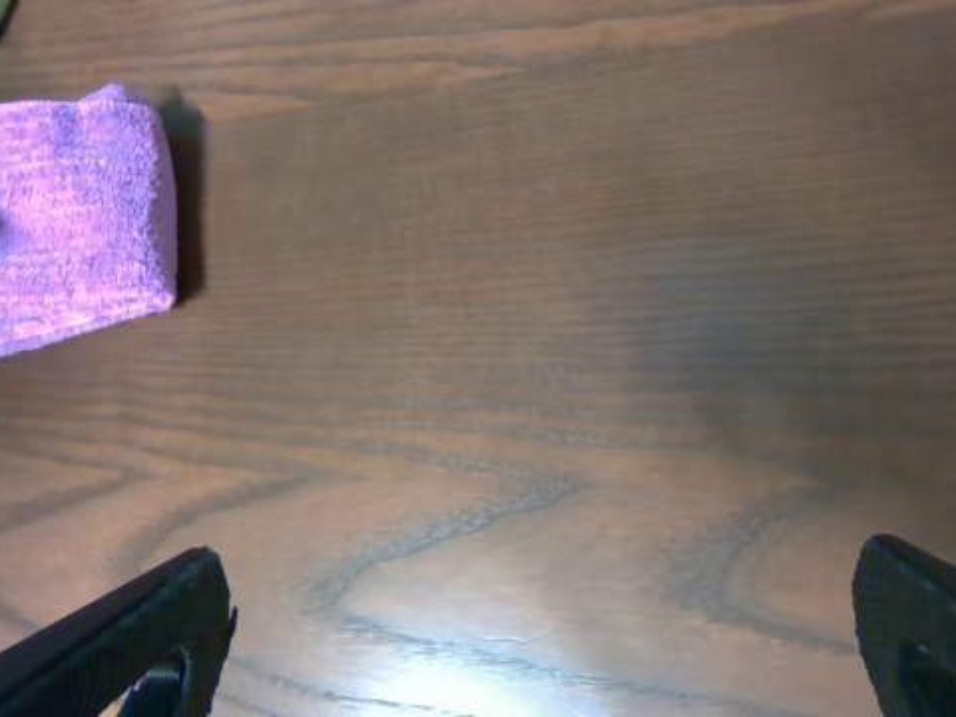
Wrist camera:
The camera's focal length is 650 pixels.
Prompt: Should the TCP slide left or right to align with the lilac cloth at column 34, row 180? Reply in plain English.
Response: The lilac cloth? left.

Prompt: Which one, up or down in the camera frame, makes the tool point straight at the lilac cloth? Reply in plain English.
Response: The answer is up.

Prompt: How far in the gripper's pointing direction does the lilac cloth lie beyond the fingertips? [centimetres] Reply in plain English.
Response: 22 cm forward.

